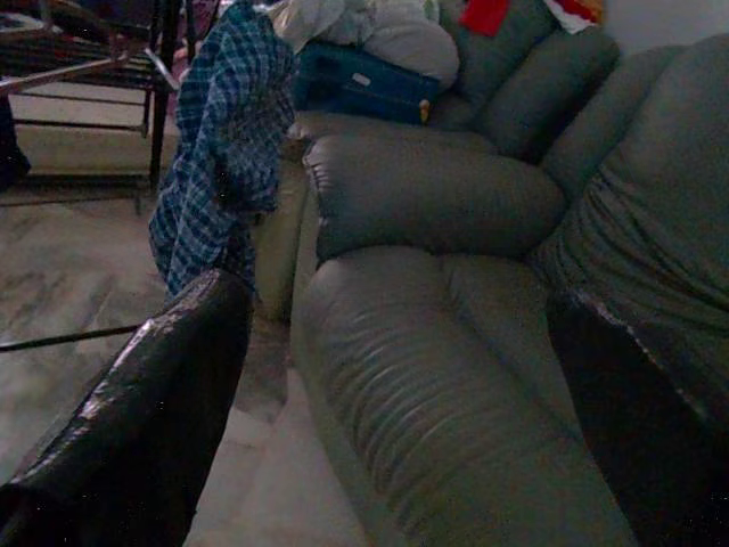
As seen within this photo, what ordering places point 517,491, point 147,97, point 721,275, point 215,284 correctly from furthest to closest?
point 147,97, point 721,275, point 517,491, point 215,284

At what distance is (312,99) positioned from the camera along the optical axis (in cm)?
95.6

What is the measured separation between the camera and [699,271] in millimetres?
681

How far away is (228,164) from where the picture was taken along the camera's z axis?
0.458m

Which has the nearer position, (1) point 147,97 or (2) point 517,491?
(2) point 517,491

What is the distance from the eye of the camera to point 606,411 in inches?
3.16

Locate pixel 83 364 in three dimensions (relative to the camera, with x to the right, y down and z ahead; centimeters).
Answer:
(-56.7, 19.2, 93.3)

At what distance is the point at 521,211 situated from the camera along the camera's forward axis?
0.853 m

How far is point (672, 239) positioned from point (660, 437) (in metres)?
0.782

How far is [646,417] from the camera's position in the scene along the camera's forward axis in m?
0.070

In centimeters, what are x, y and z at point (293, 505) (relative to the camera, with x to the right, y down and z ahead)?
(-11.9, 40.3, 78.5)

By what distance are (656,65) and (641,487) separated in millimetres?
1009

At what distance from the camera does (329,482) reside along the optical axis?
2.712 feet

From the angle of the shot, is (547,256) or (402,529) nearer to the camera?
(402,529)

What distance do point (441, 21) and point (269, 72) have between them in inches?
32.93

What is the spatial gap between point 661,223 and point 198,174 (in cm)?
69.2

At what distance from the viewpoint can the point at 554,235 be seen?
870 millimetres

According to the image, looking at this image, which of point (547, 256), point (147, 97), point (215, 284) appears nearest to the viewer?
point (215, 284)

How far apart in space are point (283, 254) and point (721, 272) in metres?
0.754

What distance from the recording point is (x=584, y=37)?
3.355ft

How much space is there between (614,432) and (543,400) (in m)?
0.544

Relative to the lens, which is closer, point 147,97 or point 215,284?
point 215,284

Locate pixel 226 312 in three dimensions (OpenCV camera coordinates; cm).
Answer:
(-2.5, 0.8, 8.3)
